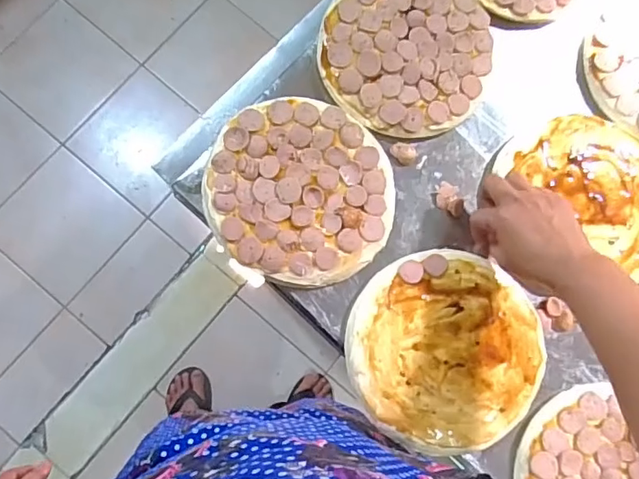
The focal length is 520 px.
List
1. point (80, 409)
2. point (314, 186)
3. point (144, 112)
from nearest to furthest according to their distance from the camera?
point (314, 186)
point (80, 409)
point (144, 112)

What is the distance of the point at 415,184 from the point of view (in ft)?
1.953

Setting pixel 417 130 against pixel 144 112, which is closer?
pixel 417 130

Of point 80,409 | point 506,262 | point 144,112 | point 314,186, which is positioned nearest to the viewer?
point 506,262

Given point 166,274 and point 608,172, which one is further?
point 166,274

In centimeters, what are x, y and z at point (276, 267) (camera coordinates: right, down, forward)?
(-4.4, 2.9, 53.8)

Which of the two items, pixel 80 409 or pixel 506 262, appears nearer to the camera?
pixel 506 262

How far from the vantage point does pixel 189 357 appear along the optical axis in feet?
4.344

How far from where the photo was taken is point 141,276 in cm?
135.2

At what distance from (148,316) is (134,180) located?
0.367 m

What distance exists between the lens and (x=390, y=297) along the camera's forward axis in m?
0.550

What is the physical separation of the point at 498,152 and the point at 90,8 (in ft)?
4.680

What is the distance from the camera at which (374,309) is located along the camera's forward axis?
54.6cm

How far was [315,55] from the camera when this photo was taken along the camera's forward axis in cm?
59.9

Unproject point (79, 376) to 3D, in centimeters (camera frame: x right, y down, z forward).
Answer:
(-61.1, 34.8, 130.4)

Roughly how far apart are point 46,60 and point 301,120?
50.31 inches

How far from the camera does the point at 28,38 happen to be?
1514mm

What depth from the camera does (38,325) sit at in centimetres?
131.2

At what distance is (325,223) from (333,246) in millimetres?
26

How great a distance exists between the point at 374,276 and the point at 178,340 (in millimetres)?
909

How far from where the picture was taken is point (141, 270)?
135.5 centimetres

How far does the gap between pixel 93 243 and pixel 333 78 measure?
1.007 meters

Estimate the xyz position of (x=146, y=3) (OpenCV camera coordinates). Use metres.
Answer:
(-0.521, -0.712, 1.552)
